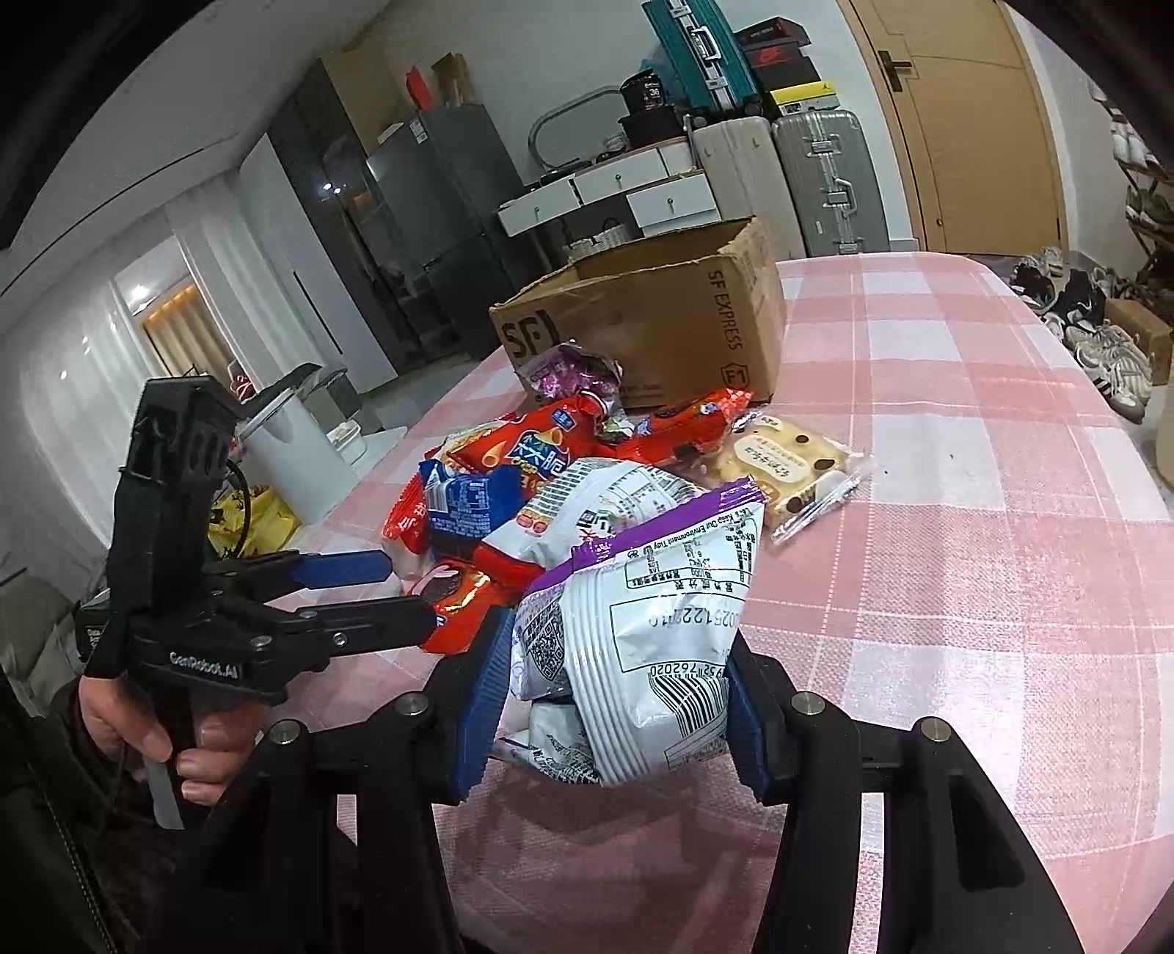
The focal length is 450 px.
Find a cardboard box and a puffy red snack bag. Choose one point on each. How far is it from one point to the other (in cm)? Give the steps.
Cardboard box: at (690, 310), depth ~ 28.1 cm
Puffy red snack bag: at (679, 432), depth ~ 25.4 cm
Difference across the image ~ 9.2 cm
Depth difference = 28.1 - 25.4 = 2.7 cm
Straight-line distance = sqrt(difference across the image**2 + depth difference**2) = sqrt(9.2**2 + 2.7**2) = 9.6 cm
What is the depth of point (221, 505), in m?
0.734
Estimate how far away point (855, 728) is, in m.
0.067
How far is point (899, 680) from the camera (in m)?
0.144
